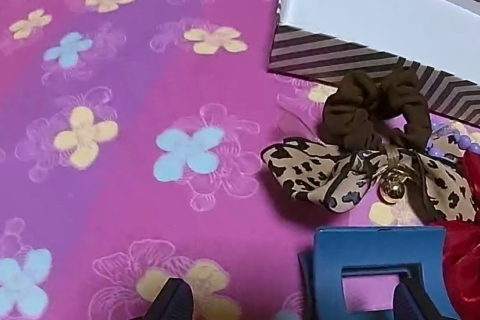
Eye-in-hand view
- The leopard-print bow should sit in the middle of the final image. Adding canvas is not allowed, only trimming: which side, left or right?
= left
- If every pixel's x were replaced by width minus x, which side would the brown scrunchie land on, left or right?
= left
